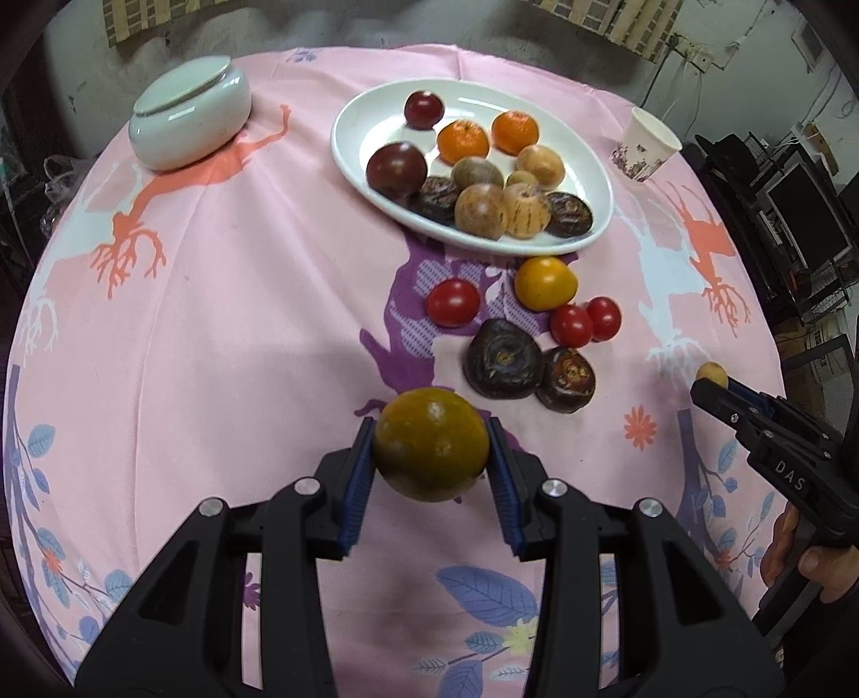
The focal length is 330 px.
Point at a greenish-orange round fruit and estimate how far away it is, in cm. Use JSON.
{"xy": [431, 443], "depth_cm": 9.4}
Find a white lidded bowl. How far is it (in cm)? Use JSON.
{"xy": [191, 121], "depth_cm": 18.5}
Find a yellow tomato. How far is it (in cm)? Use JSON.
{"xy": [545, 283], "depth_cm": 19.8}
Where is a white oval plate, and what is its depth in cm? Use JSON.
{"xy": [537, 110], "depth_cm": 29.2}
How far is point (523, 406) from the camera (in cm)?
19.7
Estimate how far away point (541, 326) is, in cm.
22.0
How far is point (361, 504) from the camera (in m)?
0.084
